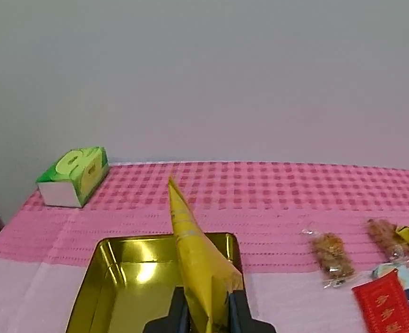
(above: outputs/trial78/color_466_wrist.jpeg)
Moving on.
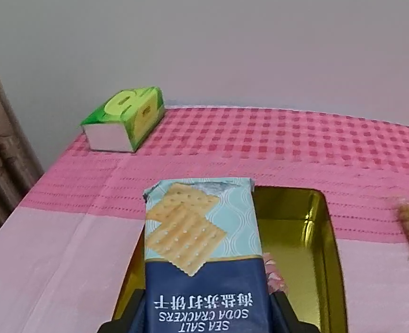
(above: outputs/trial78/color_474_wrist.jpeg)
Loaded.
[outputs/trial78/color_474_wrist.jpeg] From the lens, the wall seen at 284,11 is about 428mm away.
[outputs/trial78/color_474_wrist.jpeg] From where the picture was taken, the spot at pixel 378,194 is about 331mm away.
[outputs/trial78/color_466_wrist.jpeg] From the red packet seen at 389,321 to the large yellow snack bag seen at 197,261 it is 273mm.
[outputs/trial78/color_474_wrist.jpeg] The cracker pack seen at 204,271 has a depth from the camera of 110mm.
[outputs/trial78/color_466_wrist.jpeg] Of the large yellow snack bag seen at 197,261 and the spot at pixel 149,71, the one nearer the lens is the large yellow snack bag seen at 197,261.
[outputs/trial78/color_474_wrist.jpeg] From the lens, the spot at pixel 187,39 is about 506mm away.
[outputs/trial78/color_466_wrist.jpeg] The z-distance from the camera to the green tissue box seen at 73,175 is 492mm.
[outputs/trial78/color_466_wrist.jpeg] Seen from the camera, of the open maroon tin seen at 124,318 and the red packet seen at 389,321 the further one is the open maroon tin.
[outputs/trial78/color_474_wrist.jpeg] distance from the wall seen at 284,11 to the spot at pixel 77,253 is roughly 477mm
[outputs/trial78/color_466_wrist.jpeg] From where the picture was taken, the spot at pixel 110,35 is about 515mm away.
